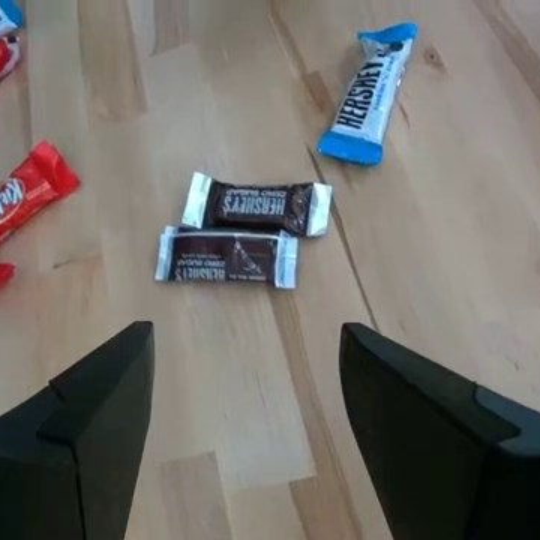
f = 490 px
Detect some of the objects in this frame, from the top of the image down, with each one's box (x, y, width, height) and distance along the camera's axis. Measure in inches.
blue white chocolate bar: [318, 22, 100, 143]; 10.2 in
brown chocolate bar: [182, 172, 150, 65]; 10.1 in
brown chocolate bar: [154, 226, 143, 64]; 10.3 in

